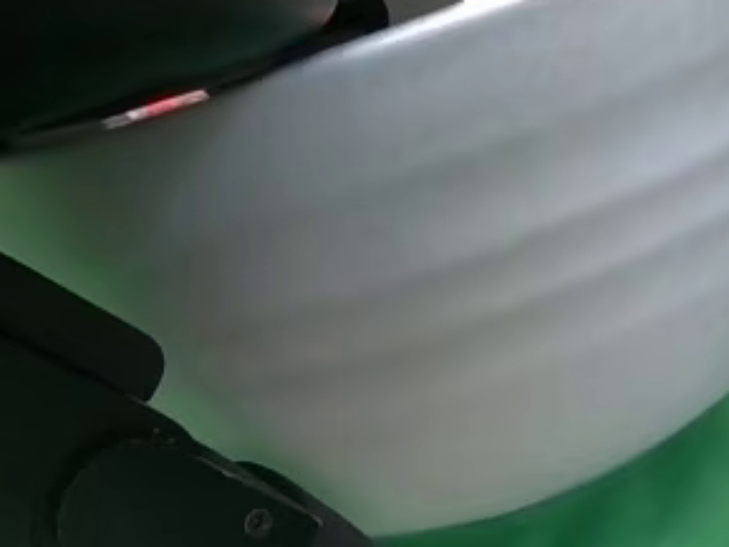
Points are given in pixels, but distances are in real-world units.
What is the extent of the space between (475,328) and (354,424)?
22 millimetres

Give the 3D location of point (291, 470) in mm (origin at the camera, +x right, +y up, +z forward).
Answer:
(-10, -27, 137)

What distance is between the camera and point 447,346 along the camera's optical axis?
4.72 inches

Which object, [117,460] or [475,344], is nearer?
[117,460]

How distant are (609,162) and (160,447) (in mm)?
57

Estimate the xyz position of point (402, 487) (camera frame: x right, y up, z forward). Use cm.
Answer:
(0.5, -3.1, 14.0)

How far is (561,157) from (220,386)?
0.170ft

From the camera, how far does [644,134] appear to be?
4.26 inches

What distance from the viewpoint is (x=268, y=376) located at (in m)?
0.123

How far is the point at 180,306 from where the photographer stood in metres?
0.117

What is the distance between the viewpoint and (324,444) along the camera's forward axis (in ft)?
0.434

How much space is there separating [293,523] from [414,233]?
38mm

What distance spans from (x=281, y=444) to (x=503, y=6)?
66mm

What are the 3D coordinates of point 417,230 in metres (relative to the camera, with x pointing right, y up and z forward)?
(0.006, 0.005, 0.108)

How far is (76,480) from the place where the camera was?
9.8cm

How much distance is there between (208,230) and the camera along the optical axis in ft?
0.358

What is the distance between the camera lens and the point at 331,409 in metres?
0.127

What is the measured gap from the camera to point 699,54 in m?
0.106
